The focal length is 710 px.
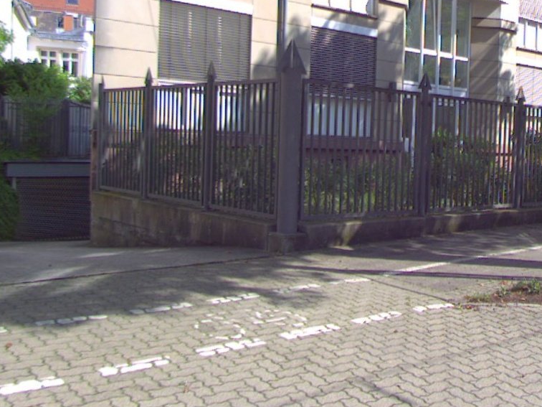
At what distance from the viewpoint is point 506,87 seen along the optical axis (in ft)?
67.8

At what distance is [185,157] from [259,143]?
2046 mm

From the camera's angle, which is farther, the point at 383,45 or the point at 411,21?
the point at 411,21

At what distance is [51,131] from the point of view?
27.5 m

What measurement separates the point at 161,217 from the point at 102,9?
4.44 metres

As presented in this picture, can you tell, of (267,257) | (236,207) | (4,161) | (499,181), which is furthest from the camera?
(4,161)

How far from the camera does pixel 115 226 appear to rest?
489 inches

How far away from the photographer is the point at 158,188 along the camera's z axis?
11528 millimetres

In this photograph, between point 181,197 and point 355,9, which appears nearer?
point 181,197

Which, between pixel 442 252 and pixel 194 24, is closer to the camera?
pixel 442 252

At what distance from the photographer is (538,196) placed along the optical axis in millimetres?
12550

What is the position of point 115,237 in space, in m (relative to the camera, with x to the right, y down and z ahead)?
(-2.52, 0.53, 12.38)

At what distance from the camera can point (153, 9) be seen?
13.9 meters

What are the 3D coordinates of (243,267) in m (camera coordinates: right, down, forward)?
(-0.27, 0.64, 7.69)

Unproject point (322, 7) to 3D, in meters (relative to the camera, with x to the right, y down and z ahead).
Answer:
(1.20, -4.34, 16.21)

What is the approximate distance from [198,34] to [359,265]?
26.5 feet

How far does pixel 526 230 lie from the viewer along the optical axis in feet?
35.3

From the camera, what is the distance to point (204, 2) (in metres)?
14.4

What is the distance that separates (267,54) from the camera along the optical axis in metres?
15.4

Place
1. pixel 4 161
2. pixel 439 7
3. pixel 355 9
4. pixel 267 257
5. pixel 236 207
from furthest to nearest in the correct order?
pixel 4 161
pixel 439 7
pixel 355 9
pixel 236 207
pixel 267 257

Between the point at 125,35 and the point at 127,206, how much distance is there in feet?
11.2

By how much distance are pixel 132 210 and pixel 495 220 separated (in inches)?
229

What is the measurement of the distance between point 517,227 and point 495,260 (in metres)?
3.02
